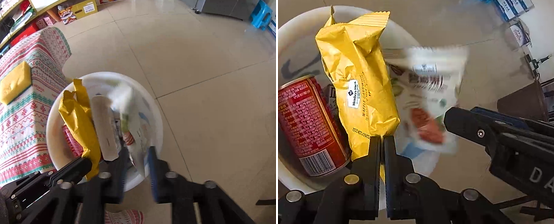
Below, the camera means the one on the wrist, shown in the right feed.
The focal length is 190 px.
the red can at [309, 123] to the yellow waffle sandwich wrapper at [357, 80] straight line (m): 0.05
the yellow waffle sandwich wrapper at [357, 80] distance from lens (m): 0.12
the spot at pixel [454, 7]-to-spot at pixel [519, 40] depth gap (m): 1.26
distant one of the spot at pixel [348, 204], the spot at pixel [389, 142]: spot at pixel [389, 142]
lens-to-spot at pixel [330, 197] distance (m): 0.06
